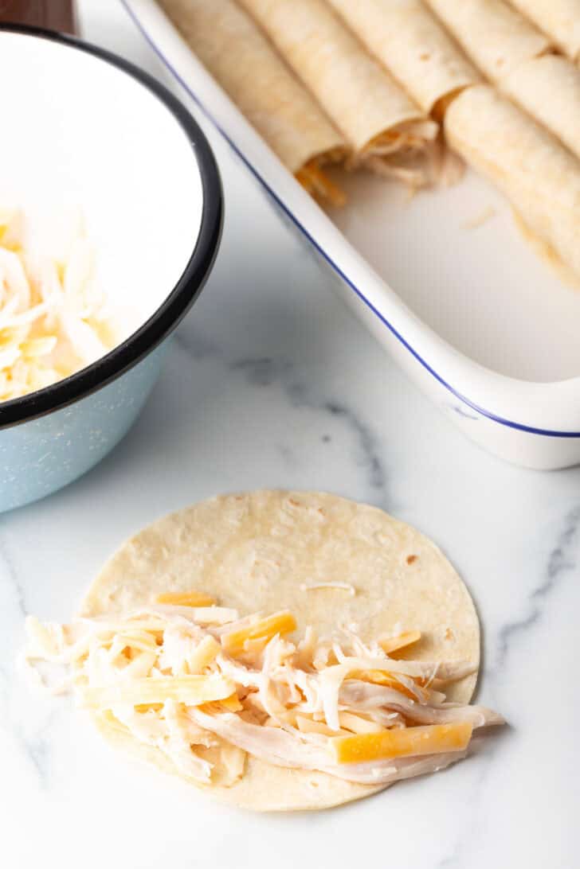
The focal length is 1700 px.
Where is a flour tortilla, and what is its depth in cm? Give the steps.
Location: (272, 582)
Edge pixels: (105, 567), (477, 626)
Size in the image = √((477 - 105)² + (626 - 567)²) = 377 px
Actual size ≈ 14.7 cm
Depth = focal length · actual size / size in the image = 1700 · 14.7 / 377 = 66.3 cm
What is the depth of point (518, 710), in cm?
63.8
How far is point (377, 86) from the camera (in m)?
0.772
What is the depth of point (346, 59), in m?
0.780
